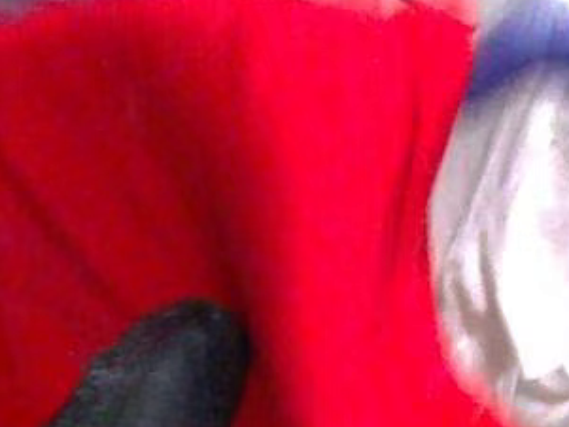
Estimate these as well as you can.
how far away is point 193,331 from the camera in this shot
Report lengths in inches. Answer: 4 inches
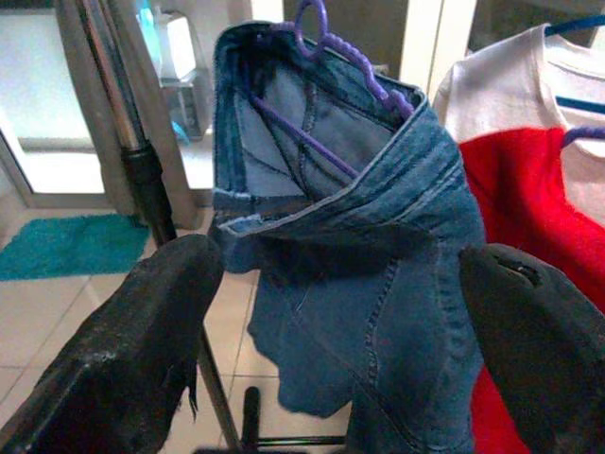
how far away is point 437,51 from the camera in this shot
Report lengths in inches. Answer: 30 inches
